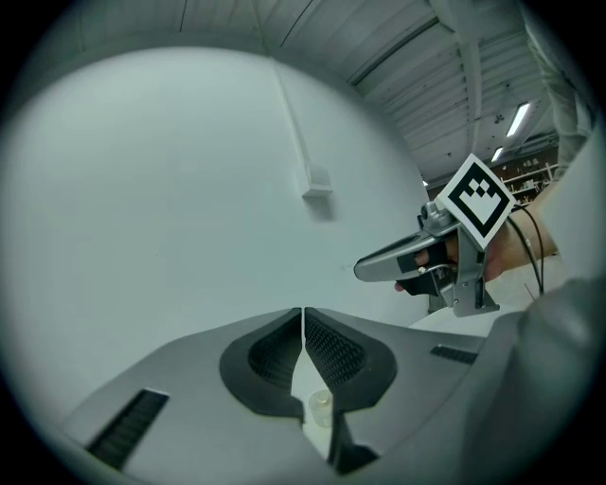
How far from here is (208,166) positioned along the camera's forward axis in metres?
0.256

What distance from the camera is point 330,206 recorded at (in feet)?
1.392

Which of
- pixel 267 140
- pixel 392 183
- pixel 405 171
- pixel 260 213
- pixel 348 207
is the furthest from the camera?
pixel 405 171

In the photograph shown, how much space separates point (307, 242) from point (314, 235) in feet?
0.102

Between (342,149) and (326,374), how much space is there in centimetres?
66.6

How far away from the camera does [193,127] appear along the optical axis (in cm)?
23.9

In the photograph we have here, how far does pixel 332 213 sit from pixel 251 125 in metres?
0.351

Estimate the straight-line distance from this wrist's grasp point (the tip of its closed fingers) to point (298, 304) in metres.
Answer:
0.231

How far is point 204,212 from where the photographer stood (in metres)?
0.244

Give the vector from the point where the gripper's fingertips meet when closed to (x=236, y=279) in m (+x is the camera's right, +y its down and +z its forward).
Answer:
(-0.139, 0.021, 0.149)

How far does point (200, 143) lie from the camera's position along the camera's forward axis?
24.8 centimetres

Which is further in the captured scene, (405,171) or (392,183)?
(405,171)

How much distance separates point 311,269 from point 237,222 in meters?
0.205

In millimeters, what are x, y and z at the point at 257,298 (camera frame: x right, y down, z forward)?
(-95, 117, 274)

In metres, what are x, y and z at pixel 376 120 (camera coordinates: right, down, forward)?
(0.618, -1.033, 0.918)

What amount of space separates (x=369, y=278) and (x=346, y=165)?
0.488 meters

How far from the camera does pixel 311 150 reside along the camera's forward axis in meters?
0.421

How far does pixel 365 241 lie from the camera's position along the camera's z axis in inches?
19.44

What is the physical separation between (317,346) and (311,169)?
0.372 meters

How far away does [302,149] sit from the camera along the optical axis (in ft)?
1.299

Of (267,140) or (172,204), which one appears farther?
(267,140)

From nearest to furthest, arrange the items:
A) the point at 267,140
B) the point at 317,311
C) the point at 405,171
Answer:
the point at 317,311 → the point at 267,140 → the point at 405,171

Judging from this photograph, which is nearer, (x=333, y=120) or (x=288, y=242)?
(x=288, y=242)

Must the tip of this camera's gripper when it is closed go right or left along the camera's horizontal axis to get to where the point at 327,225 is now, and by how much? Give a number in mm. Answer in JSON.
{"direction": "right", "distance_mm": 59}

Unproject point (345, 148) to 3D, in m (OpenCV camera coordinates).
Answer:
(0.177, -0.401, 0.534)

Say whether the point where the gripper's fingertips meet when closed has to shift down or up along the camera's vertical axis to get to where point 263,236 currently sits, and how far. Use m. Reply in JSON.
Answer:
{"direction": "up", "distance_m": 0.066}

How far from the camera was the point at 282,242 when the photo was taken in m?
0.324
